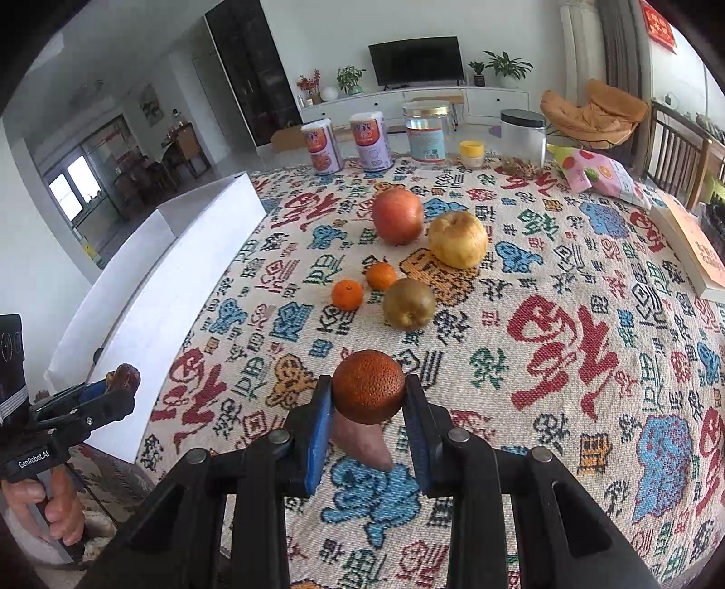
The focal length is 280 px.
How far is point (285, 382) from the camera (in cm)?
25.9
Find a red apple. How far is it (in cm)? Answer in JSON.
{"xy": [398, 215], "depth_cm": 30.3}
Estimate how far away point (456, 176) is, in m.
0.440
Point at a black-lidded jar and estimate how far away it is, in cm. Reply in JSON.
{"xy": [524, 134], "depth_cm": 34.5}
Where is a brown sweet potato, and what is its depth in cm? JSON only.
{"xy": [360, 441], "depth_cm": 18.2}
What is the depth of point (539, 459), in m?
0.060
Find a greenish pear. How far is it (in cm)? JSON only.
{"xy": [409, 302], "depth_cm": 23.5}
